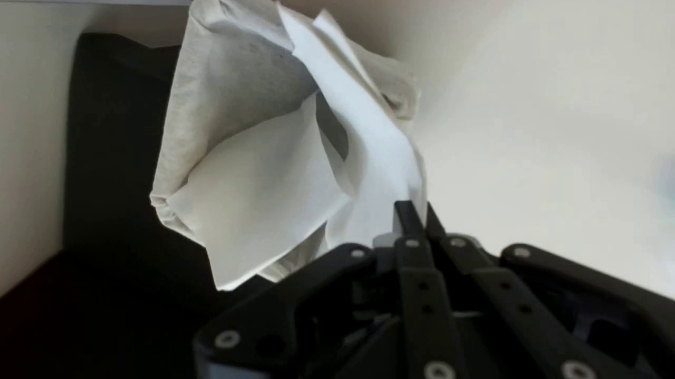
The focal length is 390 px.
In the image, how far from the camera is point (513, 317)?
0.09m

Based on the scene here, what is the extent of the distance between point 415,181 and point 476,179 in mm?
181

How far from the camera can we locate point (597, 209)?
12.25 inches

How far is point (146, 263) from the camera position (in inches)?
32.49

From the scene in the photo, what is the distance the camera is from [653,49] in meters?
0.26

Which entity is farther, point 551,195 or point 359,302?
point 551,195

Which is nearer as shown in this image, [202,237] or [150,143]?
[202,237]

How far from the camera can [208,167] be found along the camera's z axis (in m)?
0.28

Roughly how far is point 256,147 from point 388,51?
12.3cm

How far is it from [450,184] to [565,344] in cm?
26.2

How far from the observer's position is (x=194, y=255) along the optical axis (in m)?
0.78

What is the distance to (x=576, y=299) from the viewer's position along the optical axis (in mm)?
104

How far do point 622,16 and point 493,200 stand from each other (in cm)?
15.3

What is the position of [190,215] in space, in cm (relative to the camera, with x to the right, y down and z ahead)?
(-10.5, 1.7, 27.2)

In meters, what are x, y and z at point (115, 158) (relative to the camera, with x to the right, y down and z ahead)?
(-0.417, -0.061, 0.719)

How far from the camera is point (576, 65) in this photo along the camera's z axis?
270 millimetres

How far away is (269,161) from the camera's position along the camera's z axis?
0.915 feet

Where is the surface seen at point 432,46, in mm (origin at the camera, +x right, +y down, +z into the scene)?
(68, -107, 285)

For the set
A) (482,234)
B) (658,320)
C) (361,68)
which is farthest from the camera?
(482,234)

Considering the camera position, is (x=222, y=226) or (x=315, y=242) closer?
(x=222, y=226)

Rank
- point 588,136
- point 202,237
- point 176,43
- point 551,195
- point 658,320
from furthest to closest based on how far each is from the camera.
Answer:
1. point 176,43
2. point 551,195
3. point 588,136
4. point 202,237
5. point 658,320

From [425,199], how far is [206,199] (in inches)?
6.77

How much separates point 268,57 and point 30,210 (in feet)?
2.32
